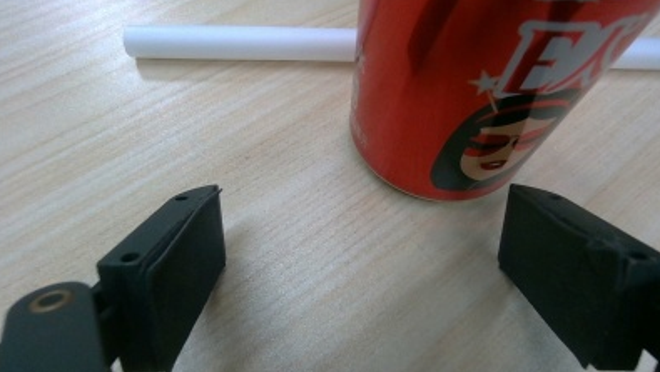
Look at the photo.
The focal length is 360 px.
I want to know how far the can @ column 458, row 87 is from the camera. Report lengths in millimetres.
About 68 millimetres.
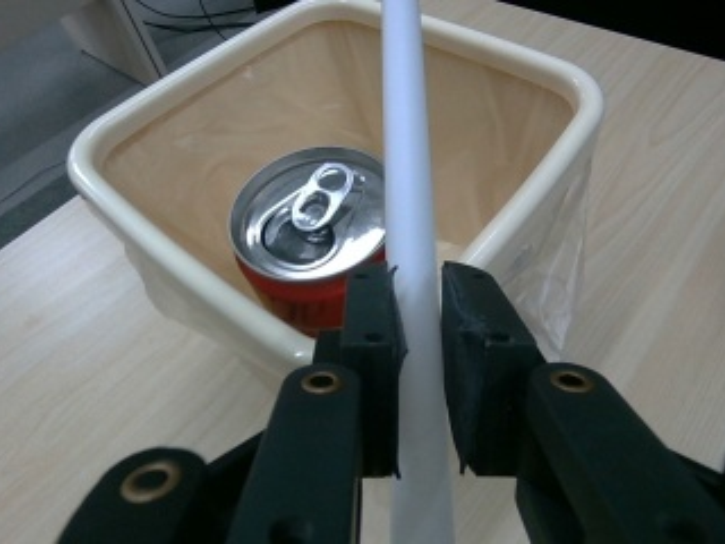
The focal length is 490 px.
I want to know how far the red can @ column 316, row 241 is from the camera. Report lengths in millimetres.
About 147 millimetres.
